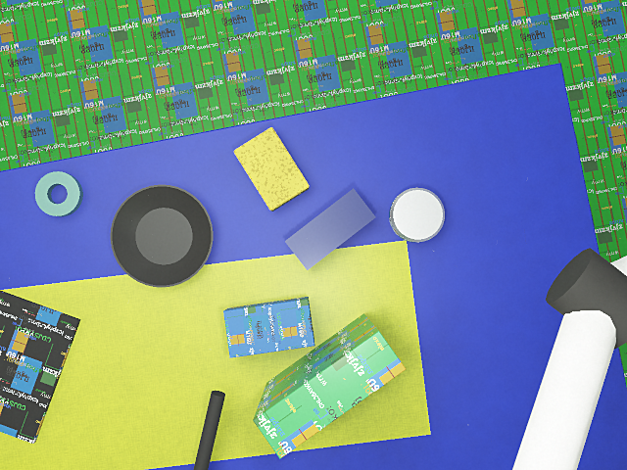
Operator: Find the distance between the can located at column 416, row 214 and the camera.
Robot: 1.25 meters
Operator: Which one's nearer, the point at column 438, row 52 or the box located at column 268, row 327?
Robot: the box located at column 268, row 327
Operator: What distance is there between the can located at column 416, row 214 and the sponge located at column 271, row 169?
Robot: 0.24 meters
Operator: I'm wondering how far the plate located at column 162, row 236 is from the box located at column 268, row 327.
Robot: 0.23 meters
